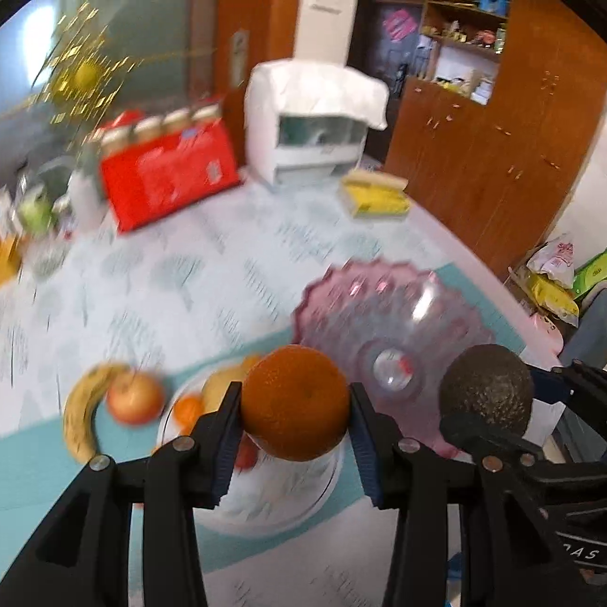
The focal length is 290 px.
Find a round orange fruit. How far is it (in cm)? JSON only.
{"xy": [294, 392], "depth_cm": 9.7}
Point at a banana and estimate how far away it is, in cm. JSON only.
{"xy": [88, 390], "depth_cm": 26.7}
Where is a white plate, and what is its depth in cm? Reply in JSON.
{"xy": [271, 498], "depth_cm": 25.1}
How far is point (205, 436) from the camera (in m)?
0.08
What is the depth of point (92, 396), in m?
0.27
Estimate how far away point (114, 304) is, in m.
0.38
